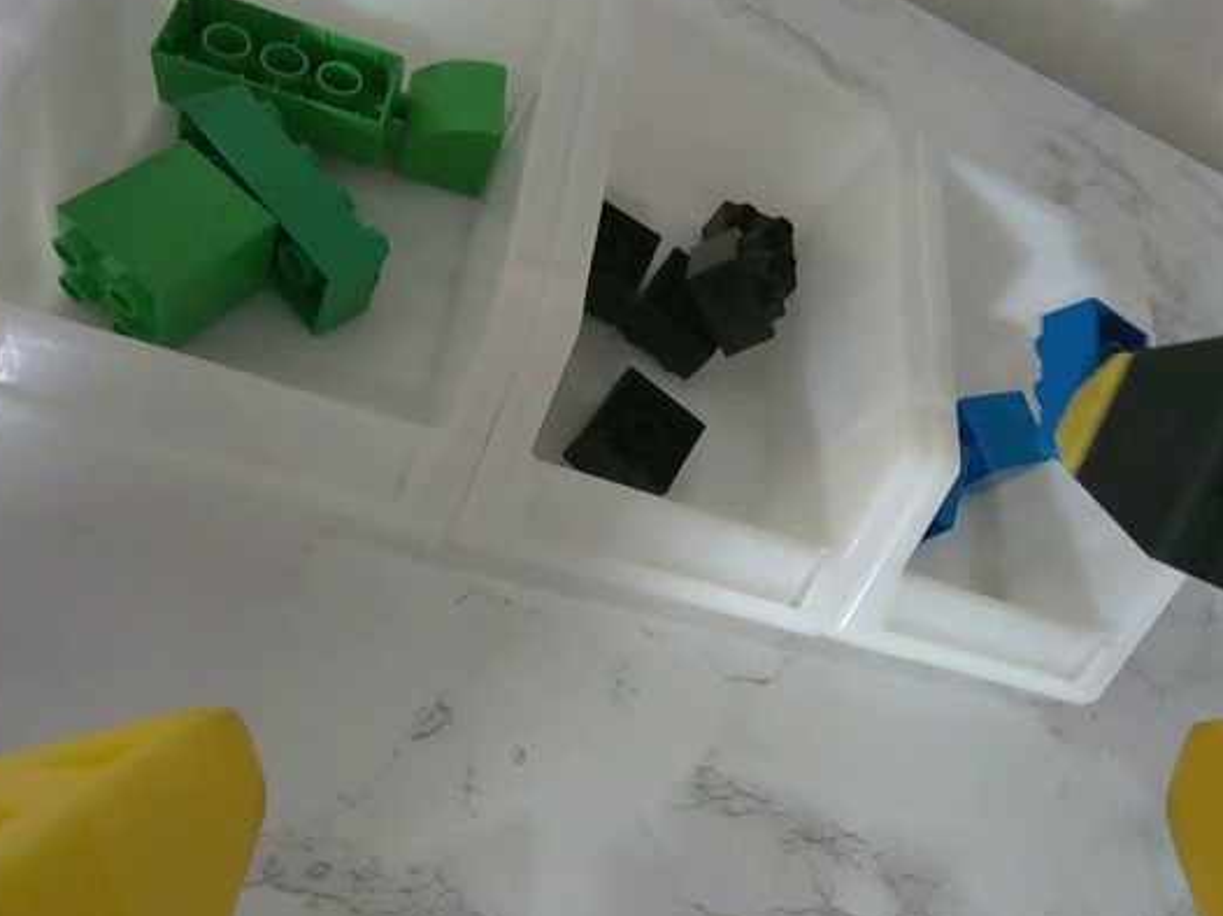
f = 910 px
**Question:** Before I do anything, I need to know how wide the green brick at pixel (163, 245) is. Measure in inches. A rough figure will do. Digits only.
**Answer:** 2

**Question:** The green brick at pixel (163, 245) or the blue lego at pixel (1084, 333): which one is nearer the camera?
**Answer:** green brick

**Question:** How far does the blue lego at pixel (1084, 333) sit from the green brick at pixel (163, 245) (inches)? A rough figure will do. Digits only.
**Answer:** 10

